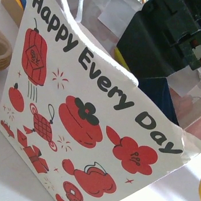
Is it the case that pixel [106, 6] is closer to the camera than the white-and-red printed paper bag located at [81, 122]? No.
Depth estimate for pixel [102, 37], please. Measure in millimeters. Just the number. 313
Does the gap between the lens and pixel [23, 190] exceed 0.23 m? Yes.
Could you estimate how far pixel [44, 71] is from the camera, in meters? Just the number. 0.229
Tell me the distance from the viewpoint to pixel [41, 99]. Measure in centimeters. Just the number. 25.0
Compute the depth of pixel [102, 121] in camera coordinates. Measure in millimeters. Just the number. 202
